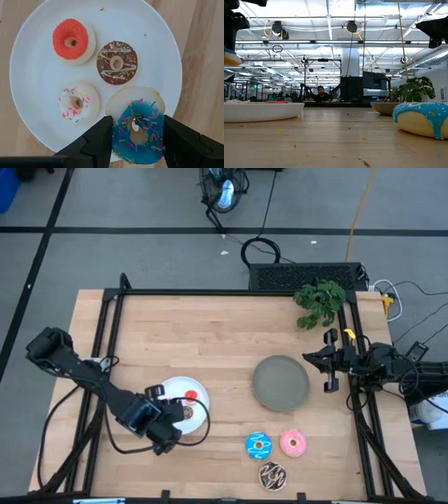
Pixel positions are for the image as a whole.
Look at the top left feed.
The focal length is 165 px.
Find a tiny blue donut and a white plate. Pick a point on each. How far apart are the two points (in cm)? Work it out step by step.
Tiny blue donut: pixel (137, 131), depth ≈ 9.6 cm
White plate: pixel (36, 73), depth ≈ 20.5 cm
Gap in the image plane ≈ 12.3 cm
Depth gap = 20.5 - 9.6 = 10.9 cm
Total distance = √(gap in the image plane² + depth gap²) = √(12.3² + 10.9²) = 16.4 cm
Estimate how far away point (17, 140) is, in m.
0.227
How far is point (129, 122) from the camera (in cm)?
9.7
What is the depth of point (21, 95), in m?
0.205
